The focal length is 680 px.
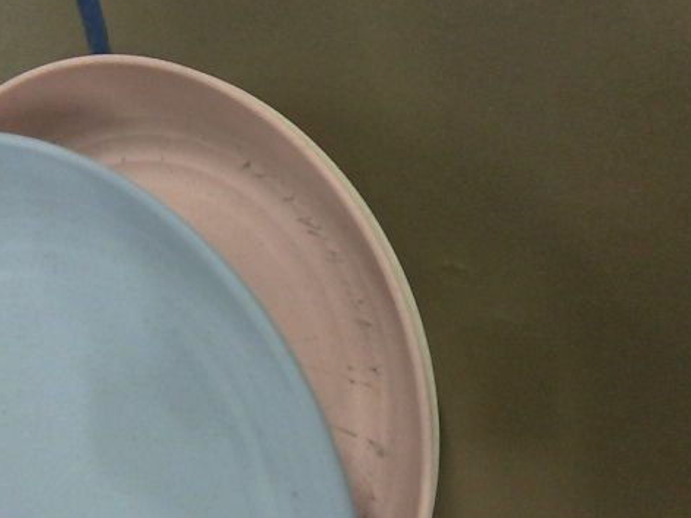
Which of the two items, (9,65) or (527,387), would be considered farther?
(9,65)

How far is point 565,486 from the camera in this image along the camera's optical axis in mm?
207

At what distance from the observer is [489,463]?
0.212 metres

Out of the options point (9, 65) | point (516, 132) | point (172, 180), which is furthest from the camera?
point (9, 65)

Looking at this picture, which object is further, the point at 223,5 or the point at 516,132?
the point at 223,5

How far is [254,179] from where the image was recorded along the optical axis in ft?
0.701

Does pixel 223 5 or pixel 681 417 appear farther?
pixel 223 5

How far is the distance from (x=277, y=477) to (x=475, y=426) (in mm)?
69

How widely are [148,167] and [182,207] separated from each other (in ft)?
0.060

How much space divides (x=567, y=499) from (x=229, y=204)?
0.453ft

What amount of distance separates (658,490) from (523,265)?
0.074 meters

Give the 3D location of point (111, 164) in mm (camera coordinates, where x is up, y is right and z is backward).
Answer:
(33, -82, -232)

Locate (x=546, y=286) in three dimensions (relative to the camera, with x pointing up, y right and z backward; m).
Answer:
(-0.008, 0.059, -0.205)

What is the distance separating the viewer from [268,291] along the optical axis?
0.716ft

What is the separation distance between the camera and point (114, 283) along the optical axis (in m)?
0.186

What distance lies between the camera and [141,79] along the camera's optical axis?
0.208 m

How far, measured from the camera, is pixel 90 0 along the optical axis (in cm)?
25.2

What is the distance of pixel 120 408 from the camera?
18.7 centimetres

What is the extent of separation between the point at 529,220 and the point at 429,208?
0.030 m

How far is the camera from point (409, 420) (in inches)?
7.81

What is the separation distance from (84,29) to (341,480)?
0.641 feet

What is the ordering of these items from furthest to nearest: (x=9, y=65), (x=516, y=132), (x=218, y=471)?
(x=9, y=65) → (x=516, y=132) → (x=218, y=471)

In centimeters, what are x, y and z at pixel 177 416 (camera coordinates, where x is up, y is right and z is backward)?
(-4.3, -4.6, -18.4)
